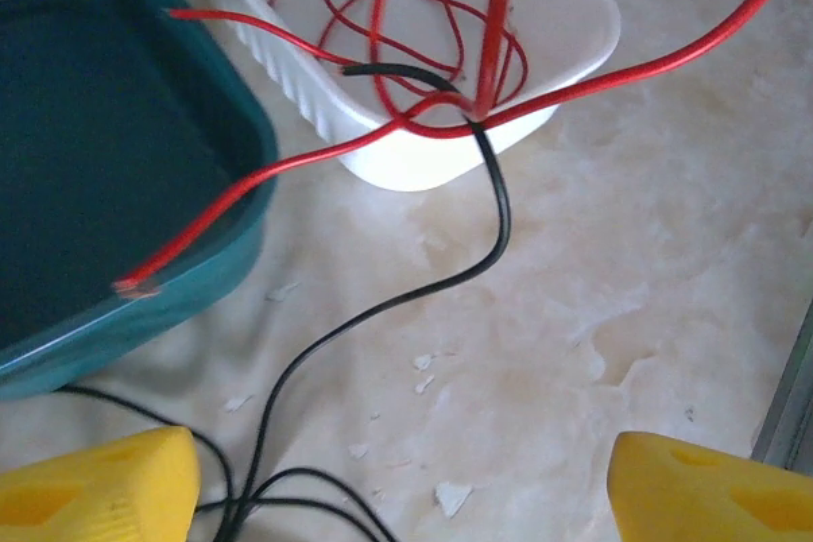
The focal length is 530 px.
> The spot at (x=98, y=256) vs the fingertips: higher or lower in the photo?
Higher
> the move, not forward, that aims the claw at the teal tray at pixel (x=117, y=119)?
Left 5.7 inches and up 0.8 inches
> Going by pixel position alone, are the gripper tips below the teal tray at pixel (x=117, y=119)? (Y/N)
Y
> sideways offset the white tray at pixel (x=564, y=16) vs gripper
Right 3.5 inches
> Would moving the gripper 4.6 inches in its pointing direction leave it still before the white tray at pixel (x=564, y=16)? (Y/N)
Y
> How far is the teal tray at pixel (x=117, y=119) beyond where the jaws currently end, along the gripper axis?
Roughly 7.9 inches
